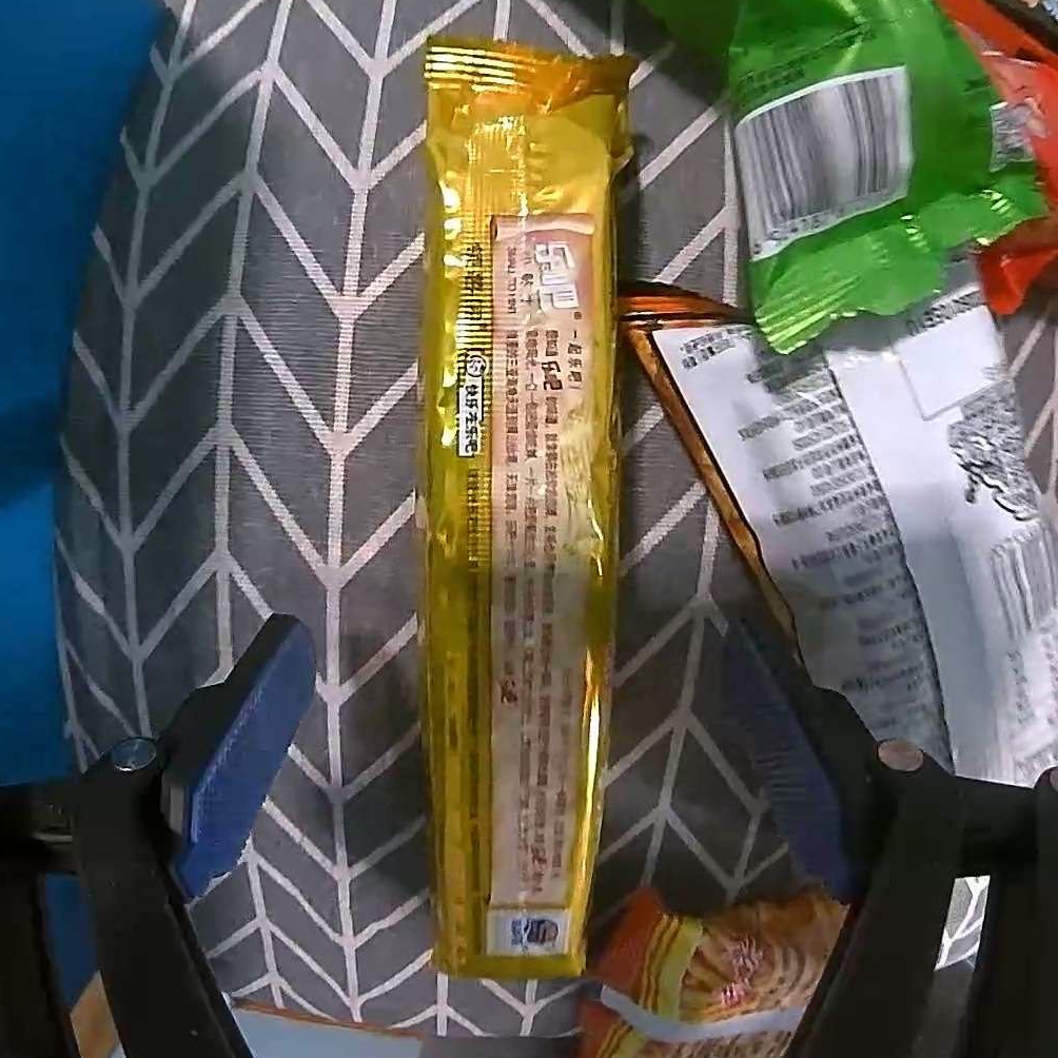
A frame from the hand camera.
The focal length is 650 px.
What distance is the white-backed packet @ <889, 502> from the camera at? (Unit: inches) 3.7 inches
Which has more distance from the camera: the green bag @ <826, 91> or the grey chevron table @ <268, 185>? the grey chevron table
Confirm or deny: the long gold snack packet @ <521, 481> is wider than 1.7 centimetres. yes
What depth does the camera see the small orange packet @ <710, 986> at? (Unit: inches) 4.3 inches
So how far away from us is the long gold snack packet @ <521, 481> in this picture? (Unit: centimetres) 10.2 centimetres
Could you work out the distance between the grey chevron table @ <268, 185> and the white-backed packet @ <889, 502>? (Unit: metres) 0.137 metres
